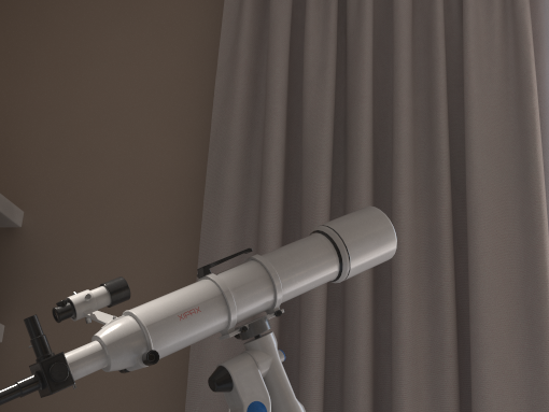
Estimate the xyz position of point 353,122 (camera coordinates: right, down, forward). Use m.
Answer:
(0.21, -0.22, 2.49)

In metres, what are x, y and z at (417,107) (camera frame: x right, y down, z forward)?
(0.38, -0.27, 2.53)

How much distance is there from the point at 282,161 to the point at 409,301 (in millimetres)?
509

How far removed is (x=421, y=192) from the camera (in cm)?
243

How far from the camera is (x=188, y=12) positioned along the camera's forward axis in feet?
9.40

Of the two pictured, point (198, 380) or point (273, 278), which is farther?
point (198, 380)

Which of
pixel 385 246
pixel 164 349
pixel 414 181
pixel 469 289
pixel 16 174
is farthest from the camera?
pixel 16 174

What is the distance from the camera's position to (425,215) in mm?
2402

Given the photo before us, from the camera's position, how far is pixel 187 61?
281 cm

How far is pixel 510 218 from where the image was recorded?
7.65 ft

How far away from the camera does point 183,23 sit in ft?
9.36

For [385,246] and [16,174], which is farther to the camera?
[16,174]

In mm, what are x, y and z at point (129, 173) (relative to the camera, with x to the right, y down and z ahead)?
(-414, -94, 2715)

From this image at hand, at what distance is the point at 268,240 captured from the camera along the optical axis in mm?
2404

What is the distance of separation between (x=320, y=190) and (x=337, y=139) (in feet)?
0.71

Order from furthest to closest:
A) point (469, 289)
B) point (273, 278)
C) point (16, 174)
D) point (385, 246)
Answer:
1. point (16, 174)
2. point (469, 289)
3. point (385, 246)
4. point (273, 278)

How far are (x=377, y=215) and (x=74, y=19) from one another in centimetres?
144

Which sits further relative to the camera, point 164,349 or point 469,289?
point 469,289

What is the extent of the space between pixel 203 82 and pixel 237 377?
128cm

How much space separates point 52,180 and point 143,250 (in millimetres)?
366

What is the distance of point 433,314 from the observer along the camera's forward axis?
229cm

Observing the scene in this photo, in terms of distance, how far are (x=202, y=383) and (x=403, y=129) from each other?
814 mm

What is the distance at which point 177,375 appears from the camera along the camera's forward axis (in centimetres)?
250
